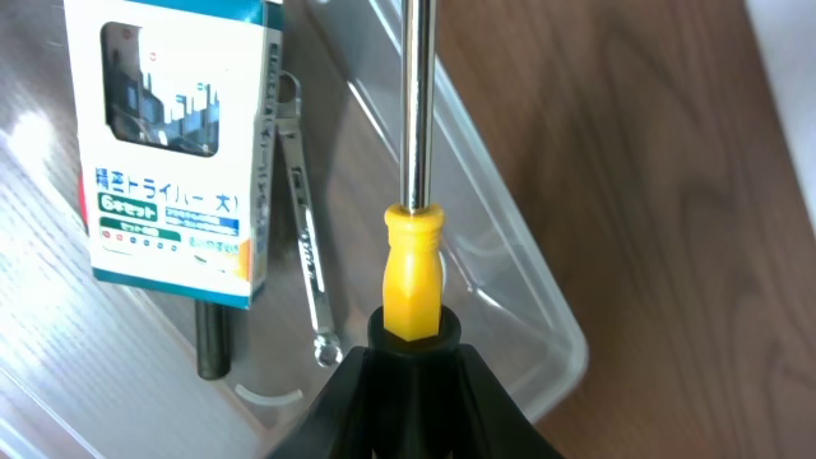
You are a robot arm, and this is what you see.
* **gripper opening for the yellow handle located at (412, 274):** 1.1 cm
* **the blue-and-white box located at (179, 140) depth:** 16.9 cm
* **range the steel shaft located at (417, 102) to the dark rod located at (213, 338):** 20.4 cm
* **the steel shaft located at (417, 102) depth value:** 7.2 cm
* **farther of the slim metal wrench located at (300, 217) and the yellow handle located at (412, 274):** the slim metal wrench
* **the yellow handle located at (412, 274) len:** 2.6 cm
